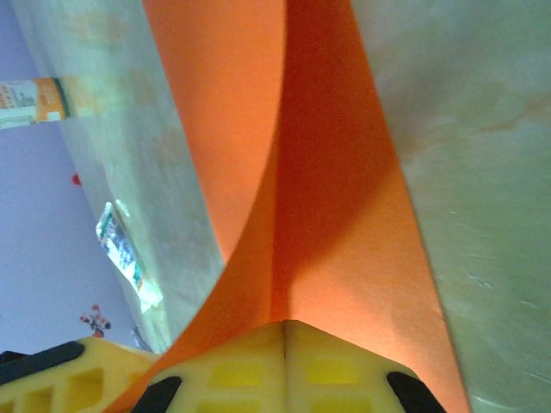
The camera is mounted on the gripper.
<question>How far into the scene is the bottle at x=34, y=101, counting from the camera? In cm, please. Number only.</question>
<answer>39.4</answer>
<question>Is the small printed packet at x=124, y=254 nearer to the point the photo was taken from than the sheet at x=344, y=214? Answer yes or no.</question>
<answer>no</answer>
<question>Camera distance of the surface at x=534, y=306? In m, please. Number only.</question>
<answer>0.063</answer>
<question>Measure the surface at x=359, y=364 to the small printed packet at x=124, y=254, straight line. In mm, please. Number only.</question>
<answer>378</answer>
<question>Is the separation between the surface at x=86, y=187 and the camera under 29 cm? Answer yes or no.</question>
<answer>no</answer>
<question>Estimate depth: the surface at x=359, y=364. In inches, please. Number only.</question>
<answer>2.7</answer>
